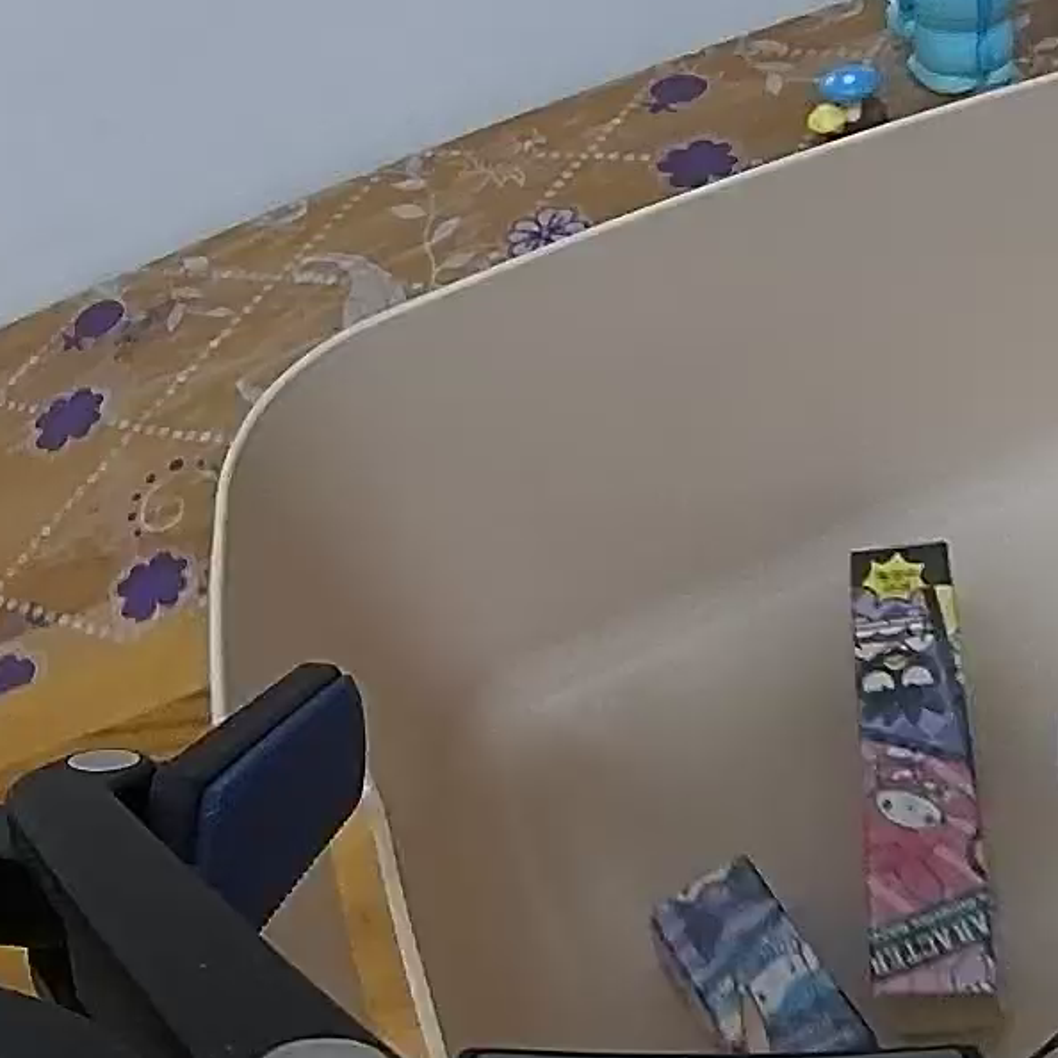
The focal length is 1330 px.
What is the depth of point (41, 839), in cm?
8.2
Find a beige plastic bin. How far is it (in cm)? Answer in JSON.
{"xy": [722, 344], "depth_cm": 28.8}
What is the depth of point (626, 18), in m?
0.540
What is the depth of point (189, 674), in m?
0.349
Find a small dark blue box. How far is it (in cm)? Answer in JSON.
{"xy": [748, 959], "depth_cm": 24.2}
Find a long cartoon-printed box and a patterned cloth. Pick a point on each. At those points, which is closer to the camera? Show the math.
Long cartoon-printed box: pixel (927, 789), depth ≈ 26.2 cm
Patterned cloth: pixel (9, 487), depth ≈ 42.2 cm
Comparison: 26.2 < 42.2
Closer to the camera: long cartoon-printed box
